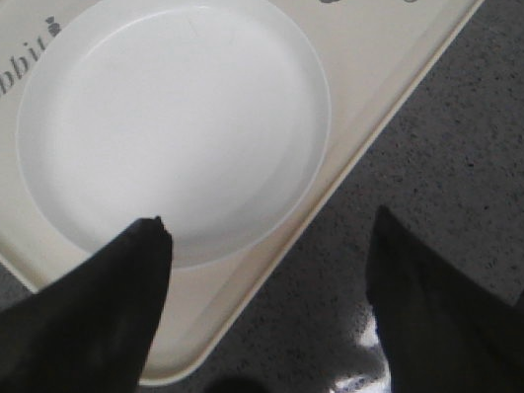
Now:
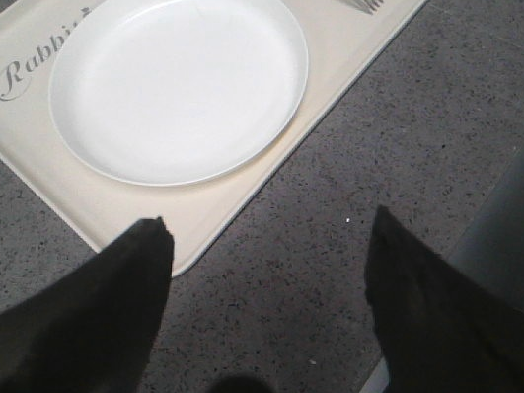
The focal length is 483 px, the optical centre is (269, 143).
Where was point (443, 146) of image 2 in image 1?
[486, 208]
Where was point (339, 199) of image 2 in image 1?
hidden
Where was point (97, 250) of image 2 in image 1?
hidden
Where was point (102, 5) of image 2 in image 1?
[73, 22]
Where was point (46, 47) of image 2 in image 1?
[7, 73]
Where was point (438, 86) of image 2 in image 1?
[481, 129]
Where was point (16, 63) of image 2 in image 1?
out of view
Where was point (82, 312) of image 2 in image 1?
on the gripper
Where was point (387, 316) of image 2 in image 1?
on the gripper
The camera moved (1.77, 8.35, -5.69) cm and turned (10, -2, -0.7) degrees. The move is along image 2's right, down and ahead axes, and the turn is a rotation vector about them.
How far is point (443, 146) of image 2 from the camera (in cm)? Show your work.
In image 1: (486, 208)
Lens distortion: small
With the camera's turn undone = (486, 208) rotated by (-10, 2, 0.7) degrees = (515, 302)
Shift in y = 302 - 146 = 156 px
Pixels from centre = 302 - 143 = 159 px
Depth = (focal length · move down - pixels from centre · move ahead) / shift = (483 · 8.35 - 159 · (-5.69)) / 156 = (4033.05 - (-904.71)) / 156 = 4937.76 / 156 = 31.7 cm
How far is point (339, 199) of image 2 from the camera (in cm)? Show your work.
In image 1: hidden, so can't triangulate
Depth ≈ 30.6 cm
